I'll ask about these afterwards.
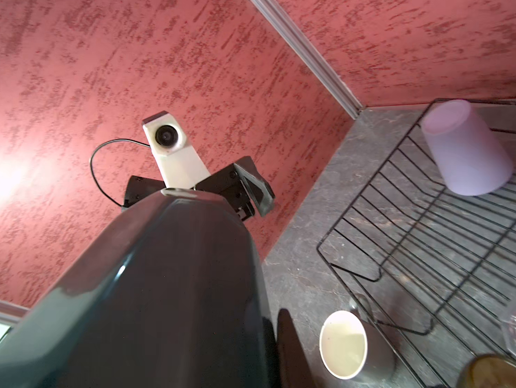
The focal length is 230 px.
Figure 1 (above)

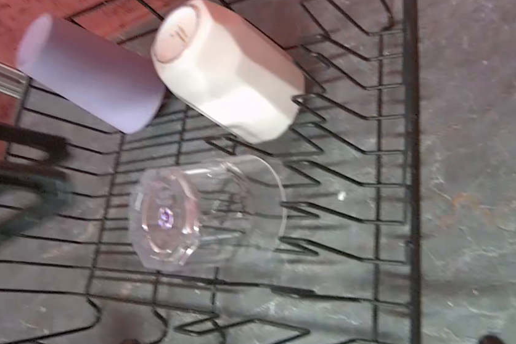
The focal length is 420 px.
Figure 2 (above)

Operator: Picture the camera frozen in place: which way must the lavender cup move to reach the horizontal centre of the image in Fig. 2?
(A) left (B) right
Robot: B
